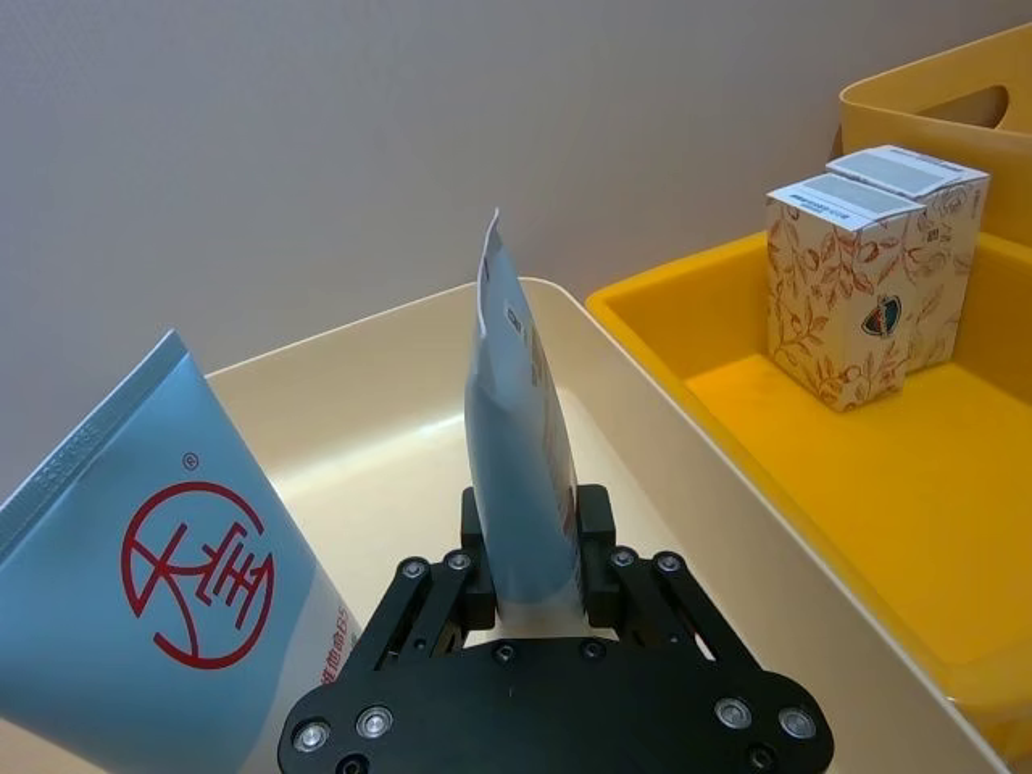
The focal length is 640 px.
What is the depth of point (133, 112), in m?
0.28
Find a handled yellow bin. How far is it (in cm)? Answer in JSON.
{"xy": [958, 105], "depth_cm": 39.8}
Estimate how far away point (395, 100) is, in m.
0.31
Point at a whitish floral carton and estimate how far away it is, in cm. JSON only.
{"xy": [836, 229], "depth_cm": 26.8}
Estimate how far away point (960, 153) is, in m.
0.29
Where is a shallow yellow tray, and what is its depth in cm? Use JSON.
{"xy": [908, 487], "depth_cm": 27.1}
